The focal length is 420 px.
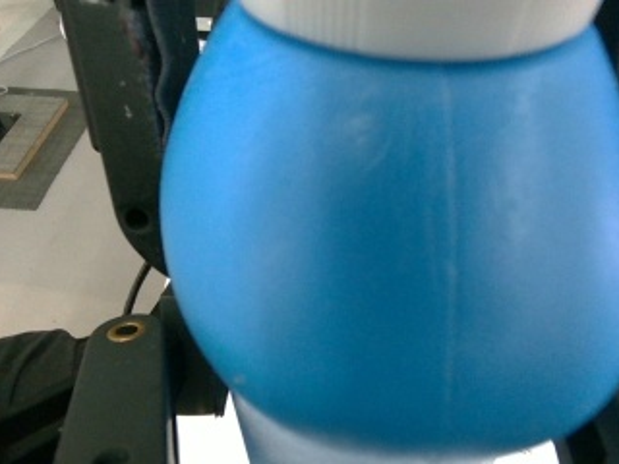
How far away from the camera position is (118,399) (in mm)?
69

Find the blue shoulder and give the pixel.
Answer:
[409, 240]

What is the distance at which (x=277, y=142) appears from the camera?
0.174 ft

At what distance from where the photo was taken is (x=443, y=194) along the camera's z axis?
51mm

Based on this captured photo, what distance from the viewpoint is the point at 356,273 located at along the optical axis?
54 millimetres

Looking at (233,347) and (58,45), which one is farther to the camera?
(58,45)

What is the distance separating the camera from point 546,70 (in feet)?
0.17

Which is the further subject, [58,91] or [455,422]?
[58,91]

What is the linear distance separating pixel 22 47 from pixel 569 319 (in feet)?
7.24

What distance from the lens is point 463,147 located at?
50 mm

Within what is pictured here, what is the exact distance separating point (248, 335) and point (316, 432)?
1.9 centimetres

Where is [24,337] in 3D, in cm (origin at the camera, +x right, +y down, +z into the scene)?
(-30.0, 11.1, 43.3)

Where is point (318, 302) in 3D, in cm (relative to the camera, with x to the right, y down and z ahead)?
(0.1, 0.9, 5.5)

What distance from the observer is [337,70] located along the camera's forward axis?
0.166 ft

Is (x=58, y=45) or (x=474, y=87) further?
(x=58, y=45)

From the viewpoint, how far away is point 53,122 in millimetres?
1411

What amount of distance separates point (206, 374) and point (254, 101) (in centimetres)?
6.3
